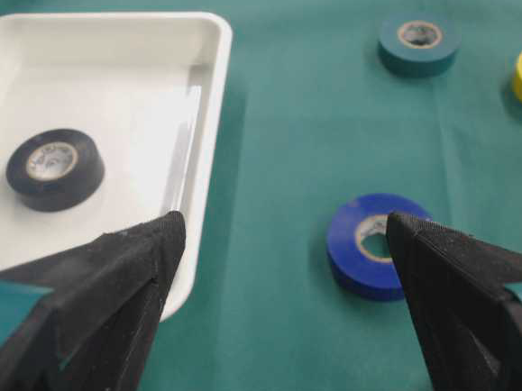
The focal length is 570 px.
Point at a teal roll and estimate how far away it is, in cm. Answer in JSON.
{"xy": [419, 42], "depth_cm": 51.1}
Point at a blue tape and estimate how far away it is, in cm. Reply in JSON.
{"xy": [371, 278], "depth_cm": 36.4}
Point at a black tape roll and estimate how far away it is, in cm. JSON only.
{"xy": [55, 170], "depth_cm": 42.9}
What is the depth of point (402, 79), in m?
0.50
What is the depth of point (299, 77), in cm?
50.8
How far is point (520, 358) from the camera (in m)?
0.09
